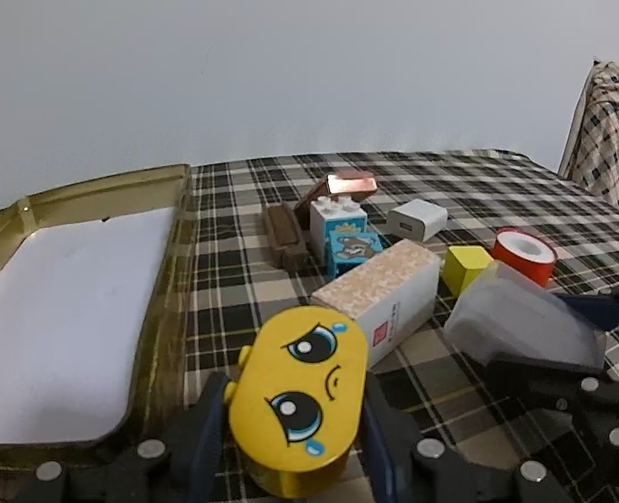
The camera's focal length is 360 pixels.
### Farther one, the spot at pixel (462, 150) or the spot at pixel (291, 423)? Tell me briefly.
The spot at pixel (462, 150) is the more distant one.

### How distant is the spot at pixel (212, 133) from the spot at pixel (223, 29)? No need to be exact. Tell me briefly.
Best guess: 15 cm.

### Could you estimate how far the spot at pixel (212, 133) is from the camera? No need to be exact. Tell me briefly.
I'd say 47 cm.

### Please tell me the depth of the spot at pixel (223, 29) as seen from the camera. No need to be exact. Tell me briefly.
The camera is 40 cm from the spot at pixel (223, 29).

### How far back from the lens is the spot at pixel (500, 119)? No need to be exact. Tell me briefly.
It's about 58 cm away.

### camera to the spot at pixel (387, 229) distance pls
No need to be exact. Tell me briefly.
Close to 30 cm.

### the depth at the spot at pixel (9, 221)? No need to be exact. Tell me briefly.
About 25 cm.

